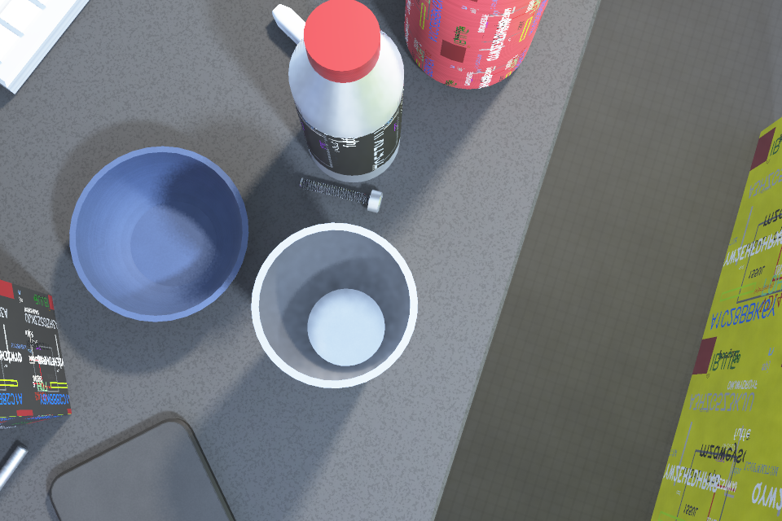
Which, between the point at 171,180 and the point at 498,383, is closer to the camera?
the point at 171,180

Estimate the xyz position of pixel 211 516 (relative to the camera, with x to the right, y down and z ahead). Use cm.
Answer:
(-8.9, 12.7, 43.9)

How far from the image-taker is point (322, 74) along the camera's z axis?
1.157 feet

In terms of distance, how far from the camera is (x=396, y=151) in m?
0.469

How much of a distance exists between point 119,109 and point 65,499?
8.10 inches

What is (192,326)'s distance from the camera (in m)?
0.462

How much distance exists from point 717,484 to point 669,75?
1.890ft

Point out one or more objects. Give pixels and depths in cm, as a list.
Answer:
- bottle [348, 91]: 36.3 cm
- bowl [159, 234]: 46.6 cm

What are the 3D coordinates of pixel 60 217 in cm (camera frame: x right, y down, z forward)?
(-17.6, -2.3, 47.1)

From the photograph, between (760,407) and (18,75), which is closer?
(18,75)

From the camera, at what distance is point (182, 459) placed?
44.3 cm

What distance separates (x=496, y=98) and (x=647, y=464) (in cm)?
81.4

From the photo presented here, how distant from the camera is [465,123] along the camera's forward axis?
0.481m

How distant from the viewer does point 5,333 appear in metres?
0.393

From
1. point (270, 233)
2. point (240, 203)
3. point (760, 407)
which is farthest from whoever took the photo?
point (760, 407)

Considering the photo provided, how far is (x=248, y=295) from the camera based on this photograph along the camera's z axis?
0.465 meters

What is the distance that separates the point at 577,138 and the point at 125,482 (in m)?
0.923

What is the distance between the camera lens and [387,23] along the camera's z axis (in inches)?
19.26
